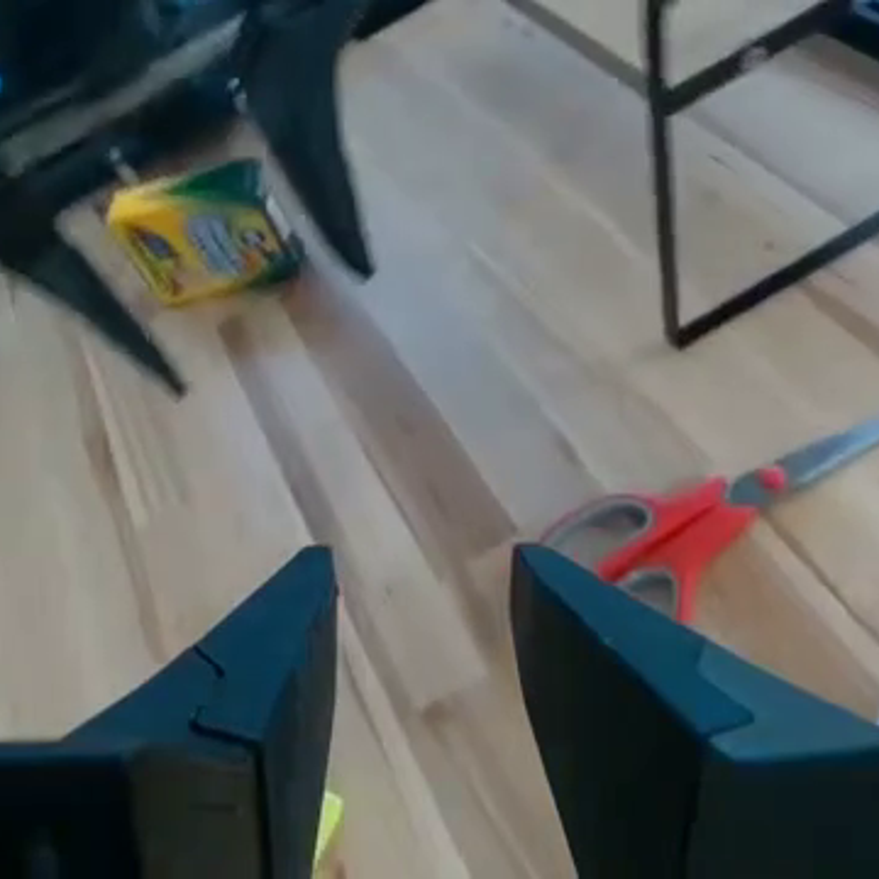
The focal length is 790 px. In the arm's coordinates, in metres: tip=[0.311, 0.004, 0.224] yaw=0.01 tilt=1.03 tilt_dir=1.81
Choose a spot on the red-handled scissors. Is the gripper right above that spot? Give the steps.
Red-handled scissors: pixel (650, 538)
Spot straight below the gripper: (613, 848)
Offset right in the image ≈ 0.036 m
Offset up in the image ≈ 0.116 m
Image right, in the arm's axes = (cos(yaw), sin(yaw)) = (cos(0.01), sin(0.01)) = (1.000, 0.010)
Image up, in the arm's axes = (-sin(yaw), cos(yaw)) = (-0.010, 1.000)
Move = offset right × image right + offset up × image up = 0.036 × (1.000, 0.010) + 0.116 × (-0.010, 1.000) = (0.035, 0.116) m
Target = tip + move = (0.311, 0.004) + (0.035, 0.116) = (0.346, 0.120) m
Distance to move = √(0.035² + 0.116²) = 0.121 m
Lined up (within 0.02 m)? 0.121 ≥ 0.02, so no
